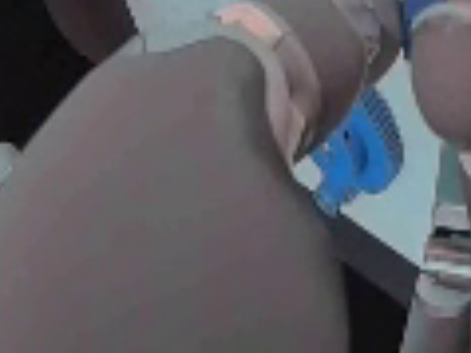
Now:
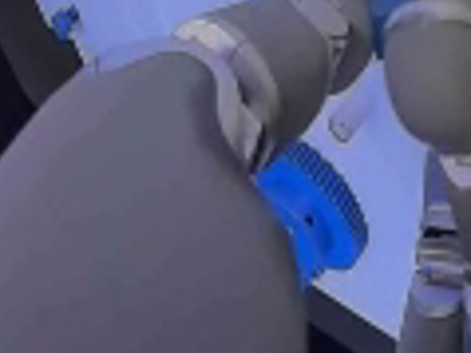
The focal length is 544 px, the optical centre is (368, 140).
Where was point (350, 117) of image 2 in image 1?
hidden
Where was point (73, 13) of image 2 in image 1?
out of view
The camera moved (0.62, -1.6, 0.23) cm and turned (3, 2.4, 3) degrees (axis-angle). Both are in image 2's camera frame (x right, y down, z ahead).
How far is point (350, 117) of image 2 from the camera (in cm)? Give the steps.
Match in image 1: hidden, so can't triangulate
Estimated depth: about 18.1 cm
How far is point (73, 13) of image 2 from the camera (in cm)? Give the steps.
Match in image 1: out of view, so can't triangulate
Estimated depth: about 27.7 cm
